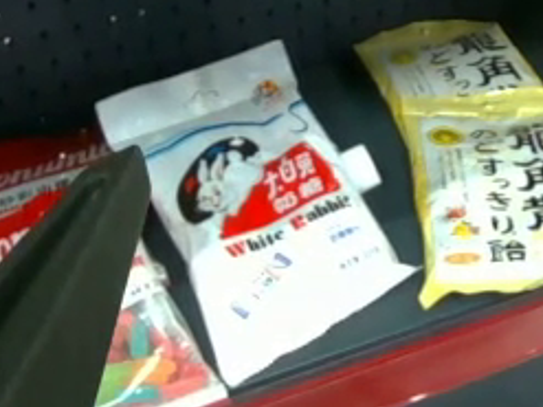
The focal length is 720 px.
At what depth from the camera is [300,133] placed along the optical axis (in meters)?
0.496

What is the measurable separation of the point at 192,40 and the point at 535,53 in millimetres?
295

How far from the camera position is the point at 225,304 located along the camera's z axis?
436 millimetres

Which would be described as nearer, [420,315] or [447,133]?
[420,315]

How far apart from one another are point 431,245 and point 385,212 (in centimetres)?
5.4

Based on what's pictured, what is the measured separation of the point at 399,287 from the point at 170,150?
0.177 meters

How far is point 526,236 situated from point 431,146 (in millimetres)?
101

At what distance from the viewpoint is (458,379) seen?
456 millimetres

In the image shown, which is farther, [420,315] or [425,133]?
[425,133]

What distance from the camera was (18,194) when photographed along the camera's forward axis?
1.732 ft

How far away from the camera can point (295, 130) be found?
0.496 m

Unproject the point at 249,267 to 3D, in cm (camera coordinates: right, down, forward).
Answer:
(-1.2, 3.9, 44.3)

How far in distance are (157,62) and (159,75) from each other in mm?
12

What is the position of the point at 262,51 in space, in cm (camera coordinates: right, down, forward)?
(-0.4, -10.9, 52.7)

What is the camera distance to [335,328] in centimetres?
44.0

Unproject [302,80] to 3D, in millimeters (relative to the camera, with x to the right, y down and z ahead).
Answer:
(28, -105, 622)

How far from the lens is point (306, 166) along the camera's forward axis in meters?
0.478

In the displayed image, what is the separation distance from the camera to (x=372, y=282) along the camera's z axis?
1.471ft

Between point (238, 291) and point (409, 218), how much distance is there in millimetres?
133

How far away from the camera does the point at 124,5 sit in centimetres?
55.8
